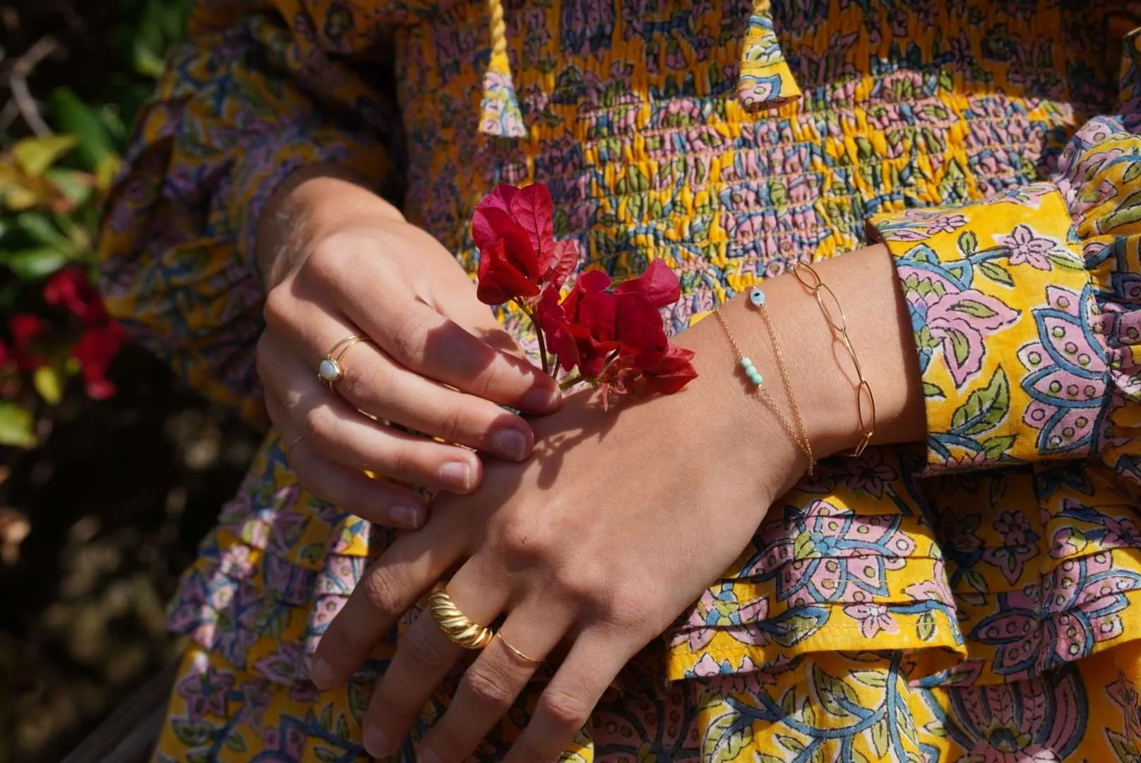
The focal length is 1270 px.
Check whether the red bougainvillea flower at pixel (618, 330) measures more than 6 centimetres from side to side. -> No.
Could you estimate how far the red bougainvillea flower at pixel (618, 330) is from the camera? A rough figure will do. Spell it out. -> Thirty-five centimetres.
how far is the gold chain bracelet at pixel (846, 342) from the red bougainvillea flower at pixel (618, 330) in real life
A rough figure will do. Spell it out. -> Seven centimetres.
